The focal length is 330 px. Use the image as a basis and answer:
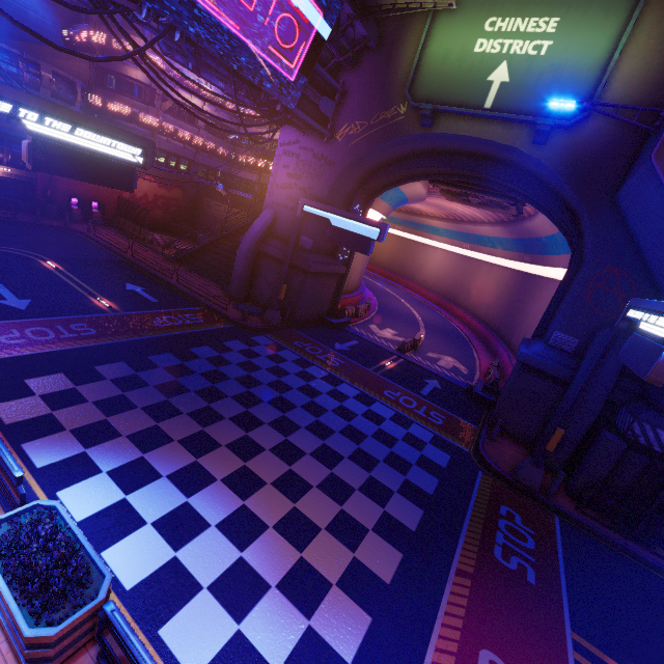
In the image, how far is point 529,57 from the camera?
1319 centimetres

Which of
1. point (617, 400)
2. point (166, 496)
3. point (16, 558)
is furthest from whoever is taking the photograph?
point (617, 400)

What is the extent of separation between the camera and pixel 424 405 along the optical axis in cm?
1625

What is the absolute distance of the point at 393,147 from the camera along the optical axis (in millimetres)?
17875

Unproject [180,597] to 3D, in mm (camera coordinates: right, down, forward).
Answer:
(-2711, 4728, 5922)

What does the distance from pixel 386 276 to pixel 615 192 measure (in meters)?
46.7

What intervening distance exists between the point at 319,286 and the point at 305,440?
12684 millimetres

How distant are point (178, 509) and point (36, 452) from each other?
11.8 feet

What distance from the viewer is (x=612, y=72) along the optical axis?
12469 millimetres

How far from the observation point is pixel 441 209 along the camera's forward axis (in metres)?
41.4

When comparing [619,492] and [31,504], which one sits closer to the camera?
[31,504]

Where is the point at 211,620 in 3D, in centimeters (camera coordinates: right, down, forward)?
(-209, 499, 574)

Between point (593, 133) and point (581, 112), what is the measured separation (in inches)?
40.1

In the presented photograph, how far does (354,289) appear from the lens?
3069 centimetres

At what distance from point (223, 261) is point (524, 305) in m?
25.5

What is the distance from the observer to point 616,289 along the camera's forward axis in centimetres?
1317

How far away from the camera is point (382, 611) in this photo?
6734mm

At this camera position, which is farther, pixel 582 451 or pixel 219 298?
pixel 219 298

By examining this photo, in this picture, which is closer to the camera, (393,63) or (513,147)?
(513,147)

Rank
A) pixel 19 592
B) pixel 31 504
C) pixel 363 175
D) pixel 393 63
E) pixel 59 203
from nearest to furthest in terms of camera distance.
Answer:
pixel 19 592 → pixel 31 504 → pixel 393 63 → pixel 363 175 → pixel 59 203

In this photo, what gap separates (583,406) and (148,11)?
1963 centimetres

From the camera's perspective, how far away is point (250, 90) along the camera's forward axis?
13602mm

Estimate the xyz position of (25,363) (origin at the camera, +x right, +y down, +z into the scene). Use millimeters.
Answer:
(-9552, 986, 10344)
